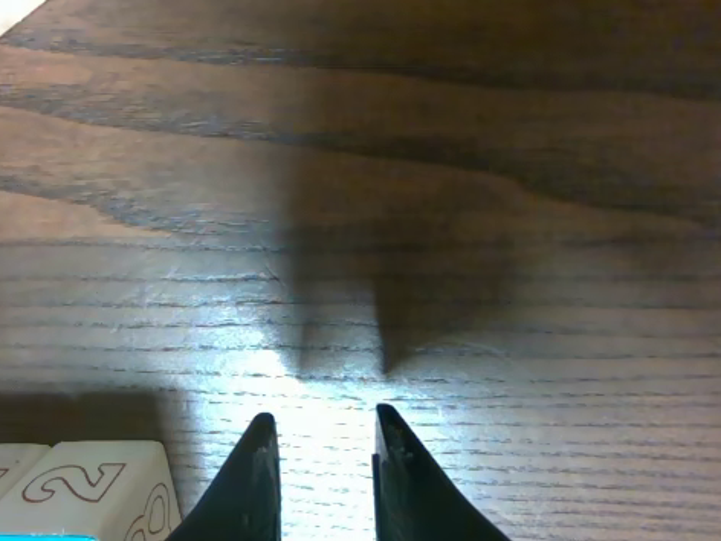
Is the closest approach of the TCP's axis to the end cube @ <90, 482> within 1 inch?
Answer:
no
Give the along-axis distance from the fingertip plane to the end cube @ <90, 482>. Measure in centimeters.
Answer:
0.7 centimeters
